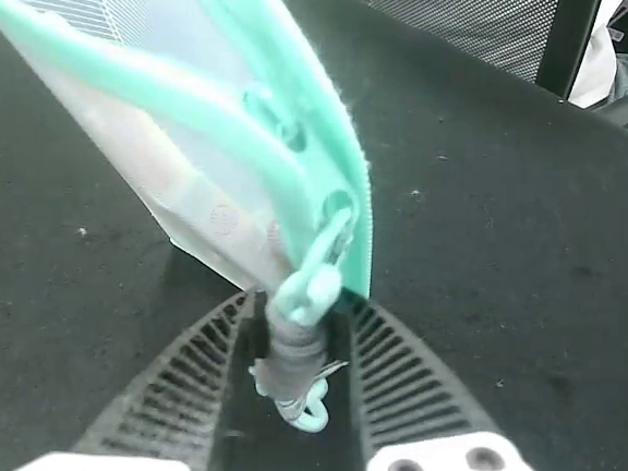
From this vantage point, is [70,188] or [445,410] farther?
[70,188]

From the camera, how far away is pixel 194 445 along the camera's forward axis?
0.283ft

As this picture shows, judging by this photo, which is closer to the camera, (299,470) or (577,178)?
(299,470)

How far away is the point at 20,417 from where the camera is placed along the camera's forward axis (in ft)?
0.74

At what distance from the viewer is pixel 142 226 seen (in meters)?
0.30

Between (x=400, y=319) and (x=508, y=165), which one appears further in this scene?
(x=508, y=165)

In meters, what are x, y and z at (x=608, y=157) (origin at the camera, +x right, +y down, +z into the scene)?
(0.224, -0.059, 0.374)

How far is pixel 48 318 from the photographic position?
0.852ft

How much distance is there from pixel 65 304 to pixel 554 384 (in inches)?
10.15

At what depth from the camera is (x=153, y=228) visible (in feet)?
1.00

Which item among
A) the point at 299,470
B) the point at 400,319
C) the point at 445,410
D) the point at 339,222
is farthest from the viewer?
the point at 400,319

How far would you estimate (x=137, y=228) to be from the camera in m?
0.30

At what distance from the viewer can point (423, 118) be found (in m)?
0.40

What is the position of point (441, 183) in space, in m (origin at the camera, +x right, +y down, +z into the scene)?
(0.089, -0.036, 0.346)

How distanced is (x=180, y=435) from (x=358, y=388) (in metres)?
0.04

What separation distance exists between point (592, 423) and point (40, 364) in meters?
0.27

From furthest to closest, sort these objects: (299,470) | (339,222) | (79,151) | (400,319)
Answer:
(79,151), (400,319), (299,470), (339,222)

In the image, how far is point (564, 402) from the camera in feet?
0.81

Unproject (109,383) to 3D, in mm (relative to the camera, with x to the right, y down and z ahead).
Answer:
(-98, 71, 239)

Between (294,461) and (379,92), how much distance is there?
11.84 inches

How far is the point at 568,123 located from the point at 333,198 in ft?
1.17

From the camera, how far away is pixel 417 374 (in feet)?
0.33

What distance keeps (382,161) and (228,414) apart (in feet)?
0.94
